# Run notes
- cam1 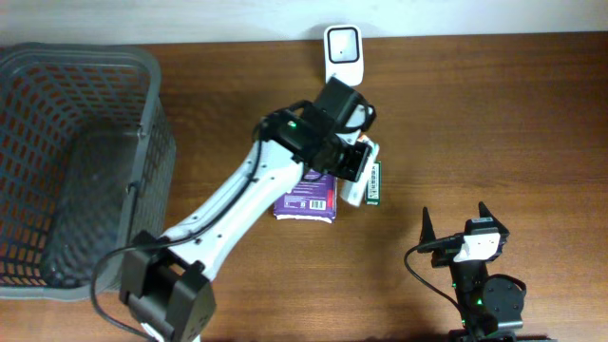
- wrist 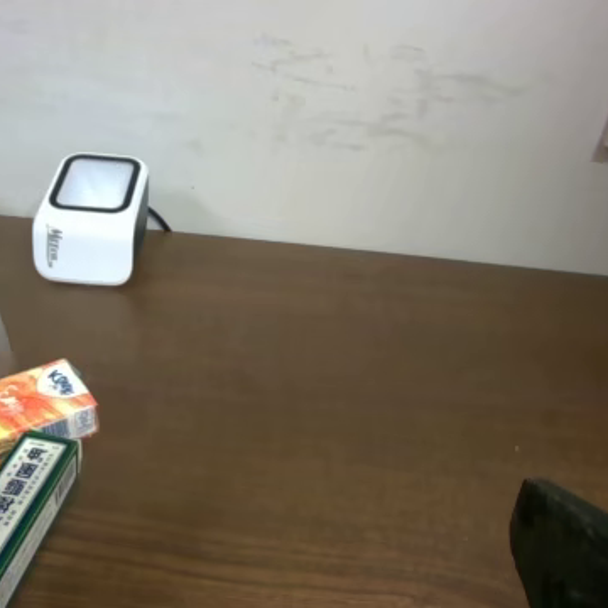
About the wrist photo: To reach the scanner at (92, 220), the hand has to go left.
